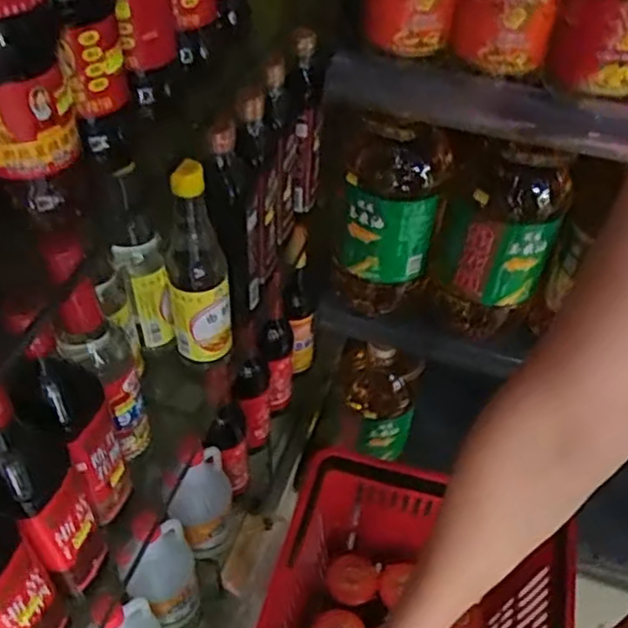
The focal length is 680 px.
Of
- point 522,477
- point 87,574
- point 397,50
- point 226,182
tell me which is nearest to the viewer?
point 522,477

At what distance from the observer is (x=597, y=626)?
1311mm

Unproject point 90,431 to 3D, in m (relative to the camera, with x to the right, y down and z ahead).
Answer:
(-0.170, 0.090, 0.510)

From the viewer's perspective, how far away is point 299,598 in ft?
2.475

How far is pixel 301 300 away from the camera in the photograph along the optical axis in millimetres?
1061

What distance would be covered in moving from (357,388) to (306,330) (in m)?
0.224

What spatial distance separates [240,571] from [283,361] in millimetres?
332

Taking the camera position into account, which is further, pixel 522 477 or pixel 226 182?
pixel 226 182

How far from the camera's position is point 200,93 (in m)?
0.565

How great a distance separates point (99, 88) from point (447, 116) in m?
0.469

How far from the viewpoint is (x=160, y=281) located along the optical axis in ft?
2.258

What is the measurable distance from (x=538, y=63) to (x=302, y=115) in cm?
27.5

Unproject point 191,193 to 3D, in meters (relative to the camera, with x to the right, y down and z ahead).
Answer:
(-0.108, -0.105, 0.608)

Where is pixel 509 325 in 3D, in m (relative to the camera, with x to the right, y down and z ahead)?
(0.298, 0.019, 1.032)

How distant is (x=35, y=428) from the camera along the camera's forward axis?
0.456 meters

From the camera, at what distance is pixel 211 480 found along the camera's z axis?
2.838 feet

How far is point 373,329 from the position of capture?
107.8 cm

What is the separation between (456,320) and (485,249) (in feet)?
0.500

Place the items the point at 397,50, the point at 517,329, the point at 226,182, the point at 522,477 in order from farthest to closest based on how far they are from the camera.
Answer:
the point at 517,329
the point at 397,50
the point at 226,182
the point at 522,477

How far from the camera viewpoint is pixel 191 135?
58.6cm

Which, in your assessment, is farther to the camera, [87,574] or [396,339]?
[396,339]

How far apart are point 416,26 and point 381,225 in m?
0.266

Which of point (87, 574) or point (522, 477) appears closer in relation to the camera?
point (522, 477)
